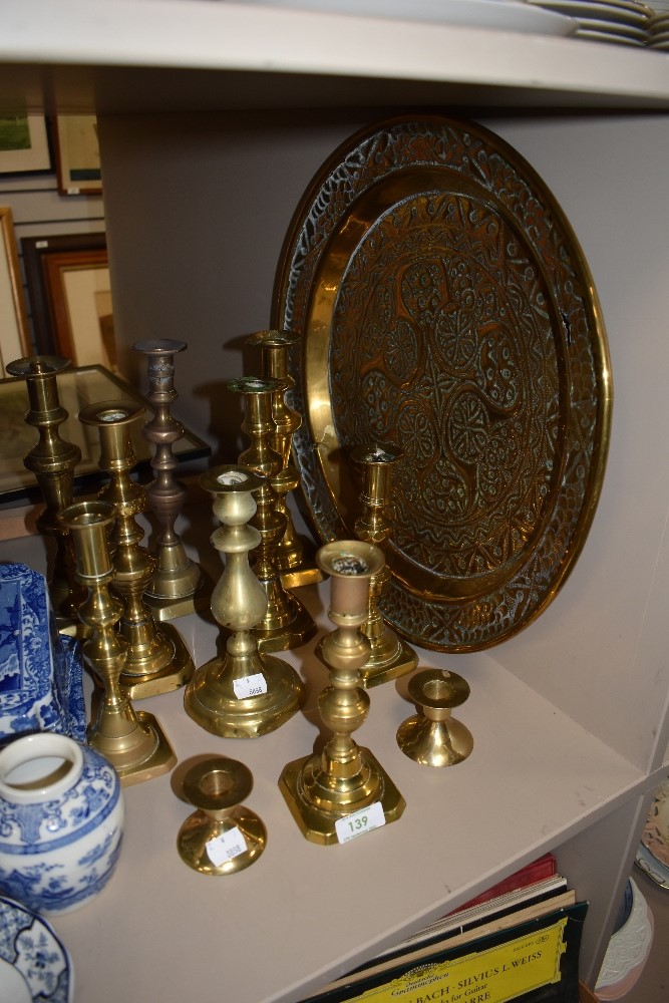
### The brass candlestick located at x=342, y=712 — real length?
21.0 cm

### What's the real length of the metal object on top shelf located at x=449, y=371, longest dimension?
41.6 cm

